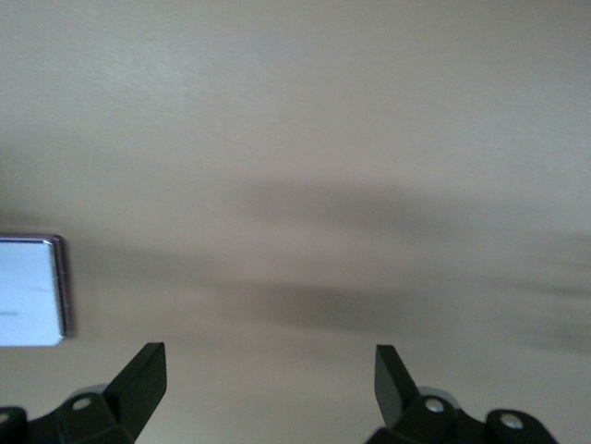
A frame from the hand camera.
Are my finger tips less than 0.5 m off from the phone at (33, 277)? (Y/N) -> Y
